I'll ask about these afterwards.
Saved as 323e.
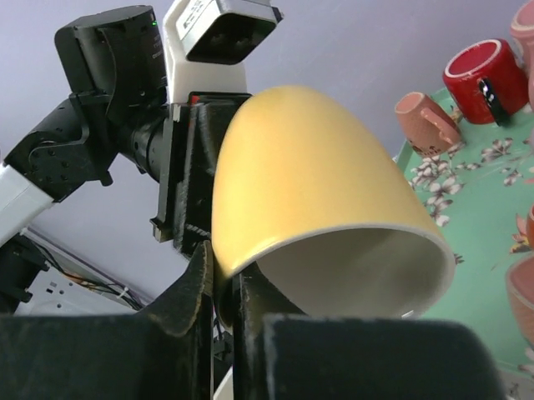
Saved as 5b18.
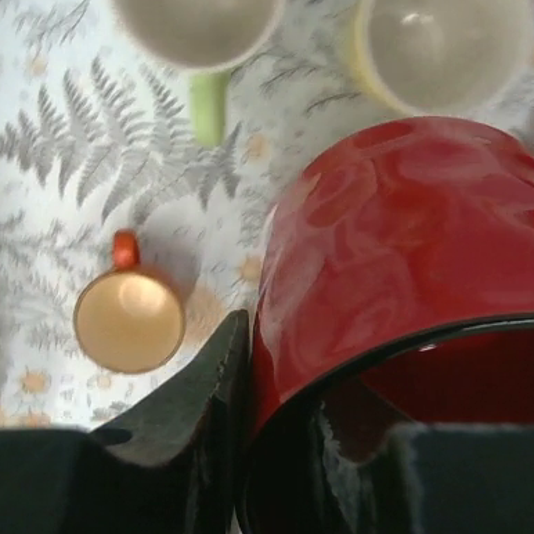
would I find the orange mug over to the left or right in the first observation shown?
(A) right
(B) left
(A)
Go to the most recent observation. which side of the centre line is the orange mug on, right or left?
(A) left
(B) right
(A)
